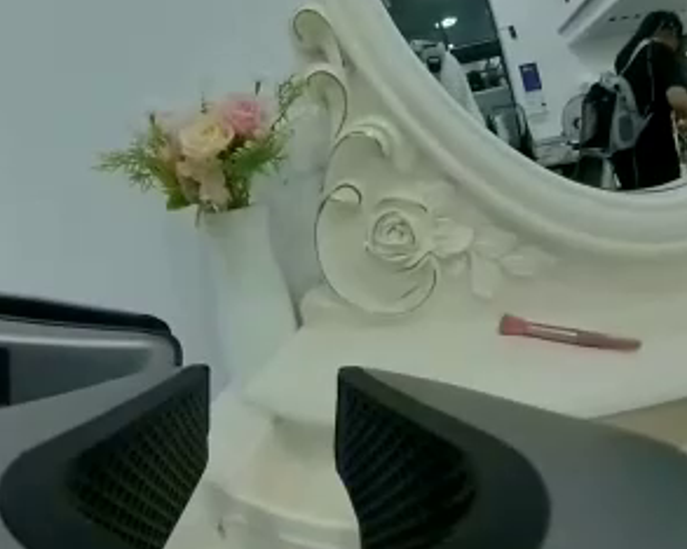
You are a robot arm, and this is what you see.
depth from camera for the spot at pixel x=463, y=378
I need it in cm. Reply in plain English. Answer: Estimated at 26.6 centimeters.
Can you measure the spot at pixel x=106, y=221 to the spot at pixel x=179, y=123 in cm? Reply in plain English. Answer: Somewhere around 34.1 centimeters.
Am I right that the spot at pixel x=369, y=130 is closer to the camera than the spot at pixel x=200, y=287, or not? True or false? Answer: true
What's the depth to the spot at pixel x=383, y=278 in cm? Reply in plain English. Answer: About 34.6 centimeters.
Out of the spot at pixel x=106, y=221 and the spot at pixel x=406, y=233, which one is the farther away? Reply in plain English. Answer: The spot at pixel x=106, y=221 is further.
